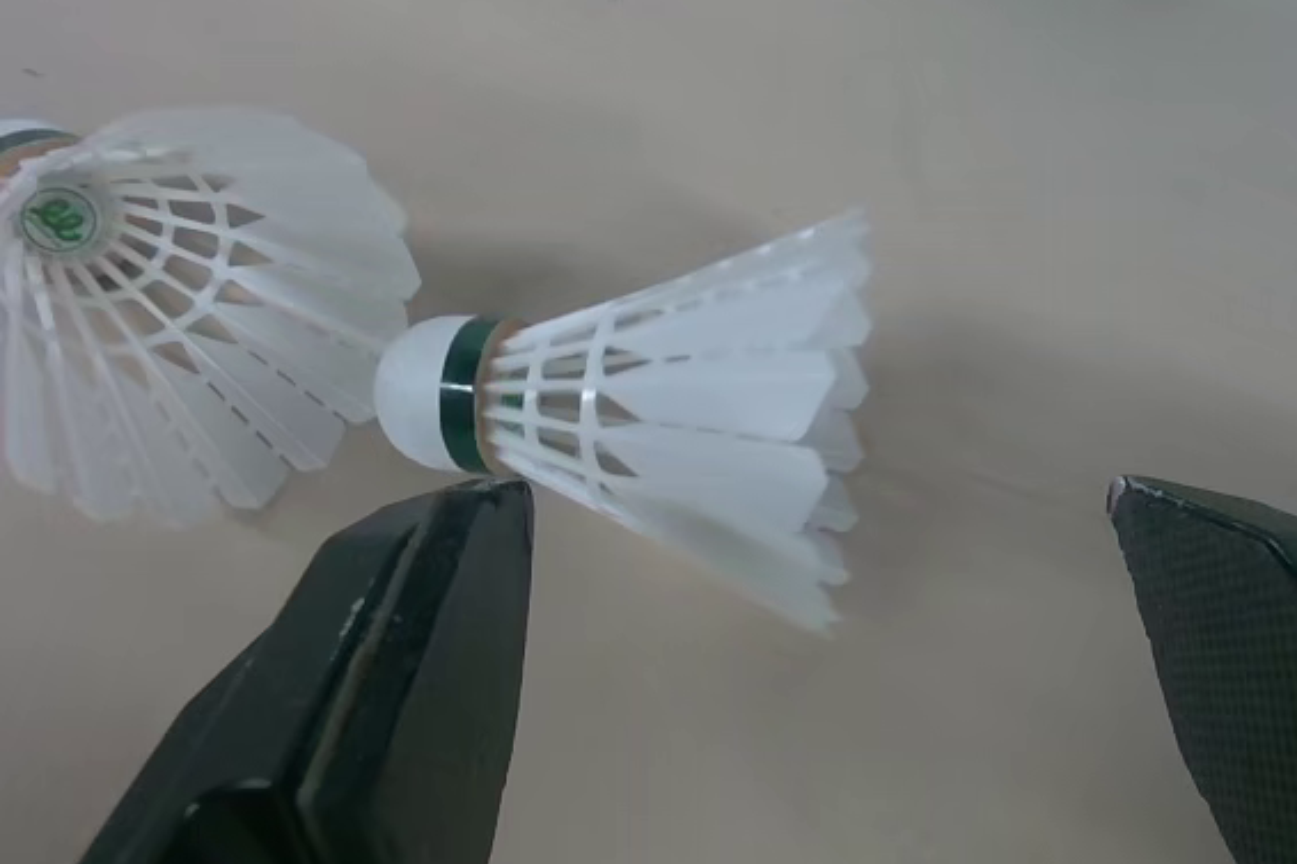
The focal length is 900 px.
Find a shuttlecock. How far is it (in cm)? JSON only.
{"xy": [207, 262], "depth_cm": 14.0}
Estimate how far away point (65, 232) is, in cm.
13.3
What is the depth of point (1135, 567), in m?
0.097
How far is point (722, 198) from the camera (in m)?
0.180
